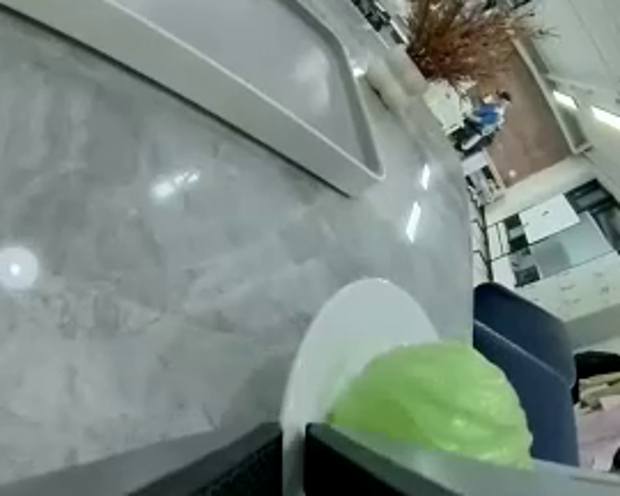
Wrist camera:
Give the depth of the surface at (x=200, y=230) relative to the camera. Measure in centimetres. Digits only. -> 17.0
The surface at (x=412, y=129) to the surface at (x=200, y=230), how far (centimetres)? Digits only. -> 58.5
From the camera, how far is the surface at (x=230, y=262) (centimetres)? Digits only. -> 17.6
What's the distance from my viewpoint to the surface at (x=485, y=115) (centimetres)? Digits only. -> 477.1
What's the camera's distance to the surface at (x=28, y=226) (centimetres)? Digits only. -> 10.7
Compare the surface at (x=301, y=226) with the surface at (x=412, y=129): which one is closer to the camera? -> surface at (x=301, y=226)
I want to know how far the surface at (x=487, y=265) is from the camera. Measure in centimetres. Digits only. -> 524.9
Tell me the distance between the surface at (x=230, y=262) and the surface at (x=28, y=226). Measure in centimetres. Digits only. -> 9.5
